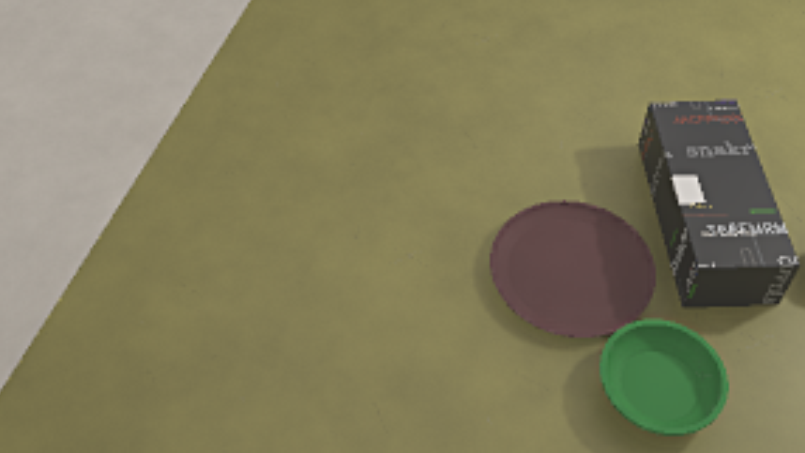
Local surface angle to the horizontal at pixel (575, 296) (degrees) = 0 deg
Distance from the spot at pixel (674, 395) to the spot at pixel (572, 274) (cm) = 13 centimetres
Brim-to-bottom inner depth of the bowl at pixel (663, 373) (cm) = 2 centimetres
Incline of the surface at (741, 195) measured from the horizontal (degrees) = 0 deg
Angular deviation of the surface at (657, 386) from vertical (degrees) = 90 deg
